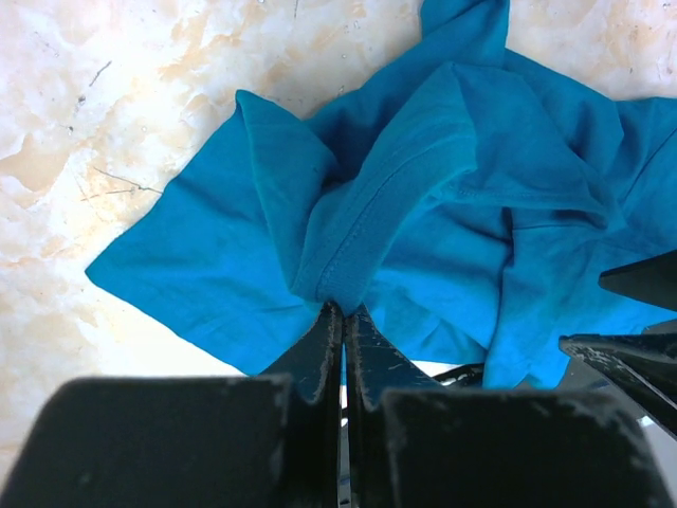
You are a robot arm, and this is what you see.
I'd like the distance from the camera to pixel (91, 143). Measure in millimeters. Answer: about 247 mm
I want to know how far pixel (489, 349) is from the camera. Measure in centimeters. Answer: about 29.3 cm
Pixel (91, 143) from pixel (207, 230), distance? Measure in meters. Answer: about 0.085 m
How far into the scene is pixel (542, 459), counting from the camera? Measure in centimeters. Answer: about 3.0 cm
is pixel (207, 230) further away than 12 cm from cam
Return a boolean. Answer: true
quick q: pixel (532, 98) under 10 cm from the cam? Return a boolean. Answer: false
